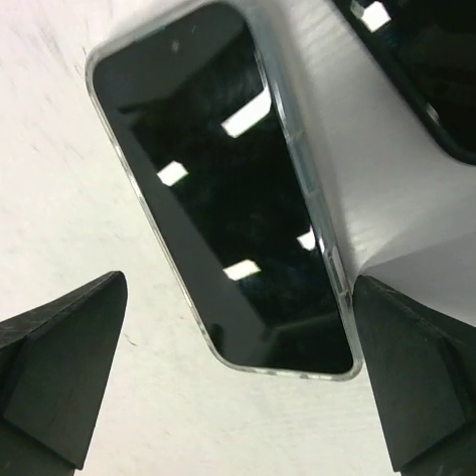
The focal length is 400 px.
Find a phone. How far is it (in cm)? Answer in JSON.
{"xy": [190, 101], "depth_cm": 13.2}
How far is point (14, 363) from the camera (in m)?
0.077
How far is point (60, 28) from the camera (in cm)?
15.4
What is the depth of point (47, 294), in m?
0.258
